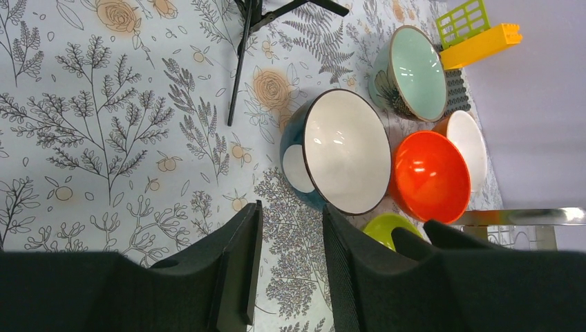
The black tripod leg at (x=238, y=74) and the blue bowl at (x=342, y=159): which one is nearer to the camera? the black tripod leg
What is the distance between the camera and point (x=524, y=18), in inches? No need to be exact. roughly 19 in
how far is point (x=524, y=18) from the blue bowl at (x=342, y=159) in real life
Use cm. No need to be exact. roughly 44 cm
